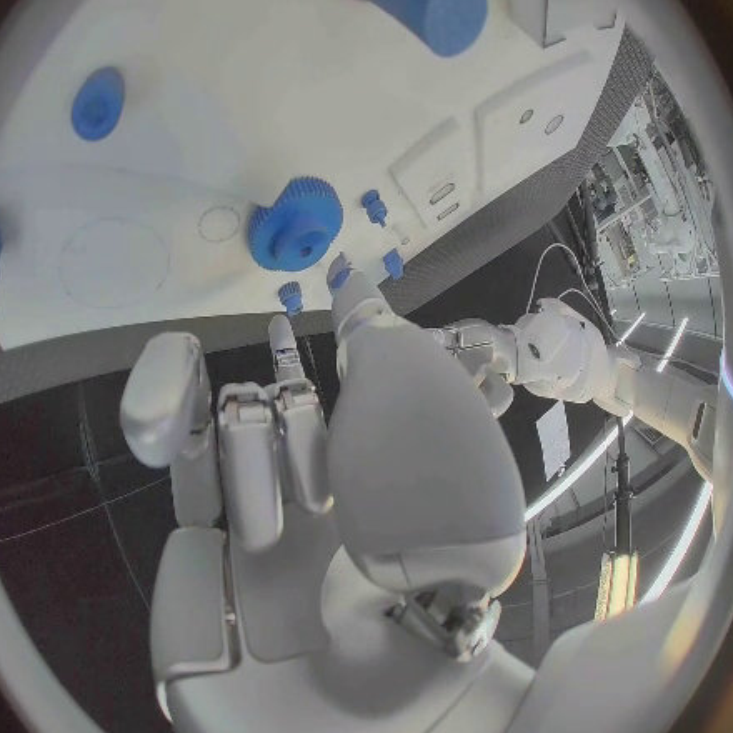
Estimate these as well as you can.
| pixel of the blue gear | (295, 225) |
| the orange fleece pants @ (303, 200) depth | no orange fleece pants visible |
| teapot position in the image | can't see any teapot |
